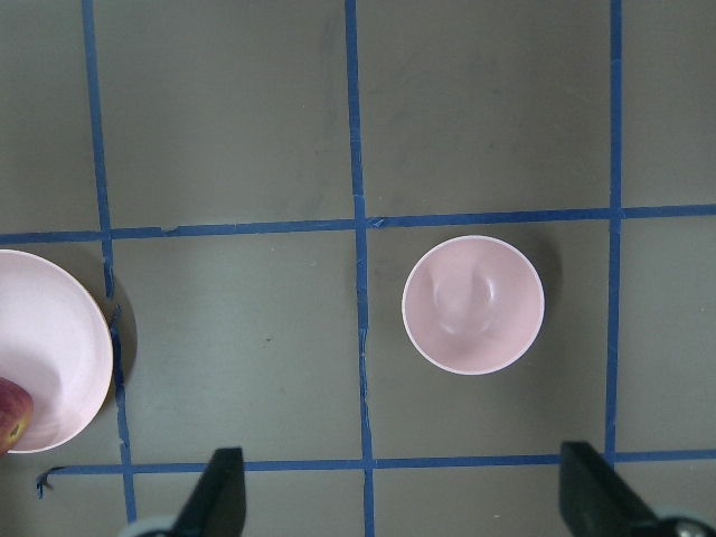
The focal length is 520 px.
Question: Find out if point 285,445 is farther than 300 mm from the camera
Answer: yes

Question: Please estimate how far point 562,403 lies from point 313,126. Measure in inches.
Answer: 13.9 in

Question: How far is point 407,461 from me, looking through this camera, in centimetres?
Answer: 51.1 cm

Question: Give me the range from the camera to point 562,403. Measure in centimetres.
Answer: 50.0 cm

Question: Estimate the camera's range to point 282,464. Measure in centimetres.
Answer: 51.5 cm

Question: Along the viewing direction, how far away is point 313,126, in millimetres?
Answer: 476 mm

